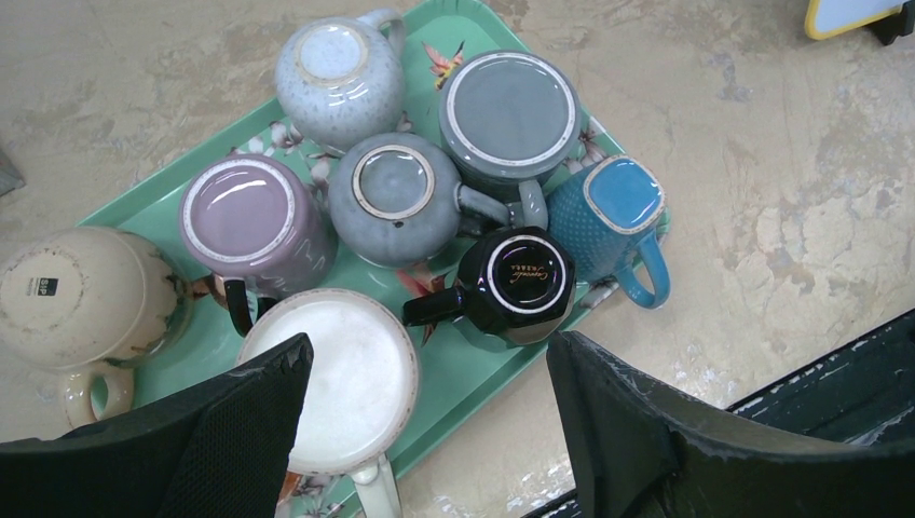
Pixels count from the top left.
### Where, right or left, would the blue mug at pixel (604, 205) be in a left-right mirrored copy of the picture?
left

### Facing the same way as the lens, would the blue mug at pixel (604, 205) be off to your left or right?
right

